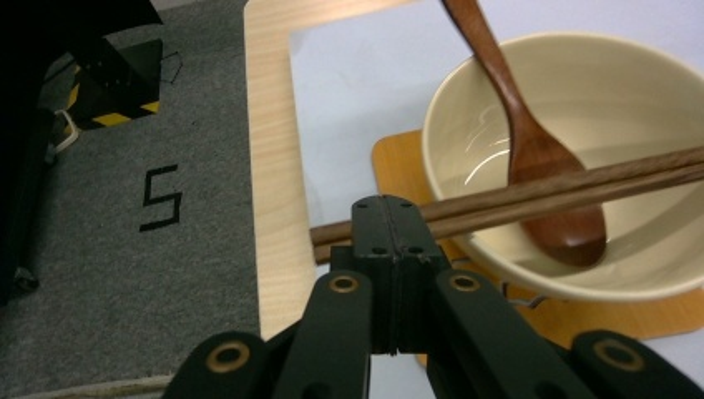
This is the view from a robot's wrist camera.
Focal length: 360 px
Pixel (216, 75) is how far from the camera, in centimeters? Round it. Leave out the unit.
123
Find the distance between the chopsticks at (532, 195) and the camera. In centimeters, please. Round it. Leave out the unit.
13
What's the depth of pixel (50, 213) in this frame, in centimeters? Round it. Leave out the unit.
106
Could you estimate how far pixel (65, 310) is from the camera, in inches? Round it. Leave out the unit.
36
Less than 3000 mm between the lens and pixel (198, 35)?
Yes.
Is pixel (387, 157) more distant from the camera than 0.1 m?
Yes.
